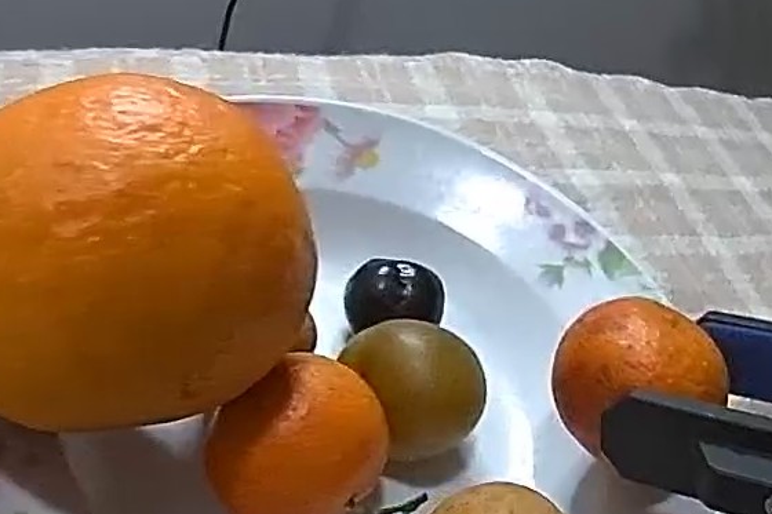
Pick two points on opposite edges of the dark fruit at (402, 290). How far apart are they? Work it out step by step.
True span ≈ 2.5 cm
Endpoints: (344, 298), (441, 286)
Span in the image = √((441 - 344)² + (298 - 286)²) = 98 px
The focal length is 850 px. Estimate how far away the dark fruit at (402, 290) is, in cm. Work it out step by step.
Distance = focal length × true span / span in the image = 850 × 2.5 / 98 = 21.7 cm
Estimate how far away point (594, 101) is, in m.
0.38
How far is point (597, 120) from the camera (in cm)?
36.5
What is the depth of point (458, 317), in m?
0.23
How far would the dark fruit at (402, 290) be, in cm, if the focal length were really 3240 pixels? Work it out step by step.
Distance = focal length × true span / span in the image = 3240 × 2.5 / 98 = 82.7 cm
